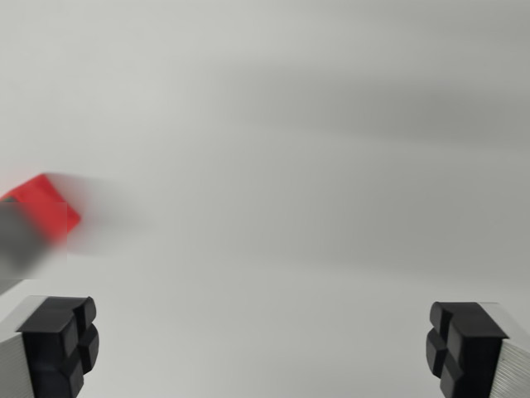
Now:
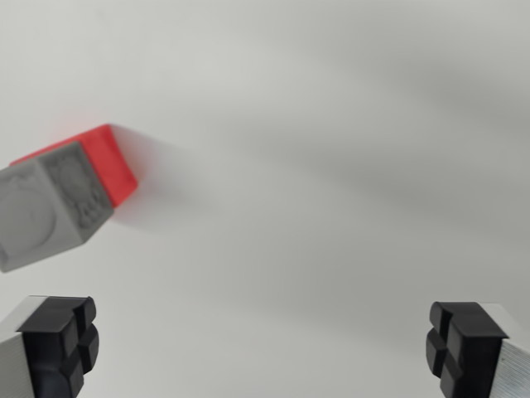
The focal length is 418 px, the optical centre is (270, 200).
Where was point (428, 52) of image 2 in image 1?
[298, 54]
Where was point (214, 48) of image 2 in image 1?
[115, 91]
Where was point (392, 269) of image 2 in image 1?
[322, 247]
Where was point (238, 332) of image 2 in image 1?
[202, 328]
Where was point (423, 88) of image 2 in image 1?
[303, 85]
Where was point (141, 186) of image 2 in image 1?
[83, 219]
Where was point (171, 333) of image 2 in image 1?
[145, 339]
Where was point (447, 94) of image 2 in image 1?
[325, 86]
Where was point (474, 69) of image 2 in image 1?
[342, 59]
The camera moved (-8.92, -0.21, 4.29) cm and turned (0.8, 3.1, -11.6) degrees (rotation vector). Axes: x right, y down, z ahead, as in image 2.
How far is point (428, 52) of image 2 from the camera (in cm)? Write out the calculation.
Same point in image 1: (298, 54)
Lens distortion: small
Corrected for the turn = (298, 54) rotated by (-0.8, -3.1, 11.6) degrees = (303, 67)
Disparity in x = 303 - 428 = -125 px
Pixels from centre = 303 - 270 = 33 px
Depth = (focal length * move right - pixels from centre * move ahead) / disparity = (418 * (-8.92) - 33 * 4.29) / (-125) = (-3728.56 - 141.57) / (-125) = -3870.13 / (-125) = 31.0 cm
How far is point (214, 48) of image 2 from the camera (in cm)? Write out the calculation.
Same point in image 1: (115, 91)
Lens distortion: small
Corrected for the turn = (115, 91) rotated by (-0.8, -3.1, 11.6) degrees = (115, 63)
Disparity in x = 115 - 214 = -99 px
Pixels from centre = 115 - 270 = -155 px
Depth = (focal length * move right - pixels from centre * move ahead) / disparity = (418 * (-8.92) - (-155) * 4.29) / (-99) = (-3728.56 - (-664.95)) / (-99) = -3063.61 / (-99) = 30.9 cm
